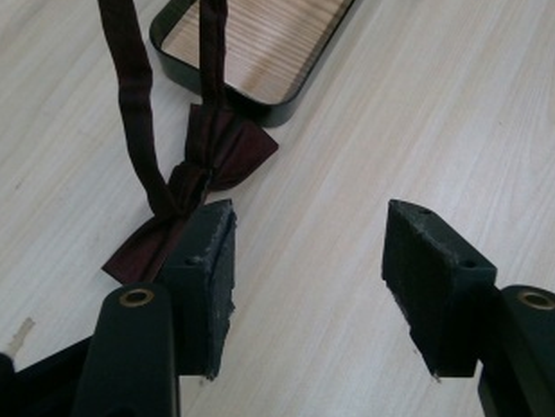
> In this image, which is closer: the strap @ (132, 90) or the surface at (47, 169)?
The strap @ (132, 90)
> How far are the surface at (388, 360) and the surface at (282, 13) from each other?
0.232 m
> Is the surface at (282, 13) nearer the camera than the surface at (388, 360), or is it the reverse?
The surface at (388, 360)
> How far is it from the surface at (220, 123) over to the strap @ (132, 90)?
0.079 m
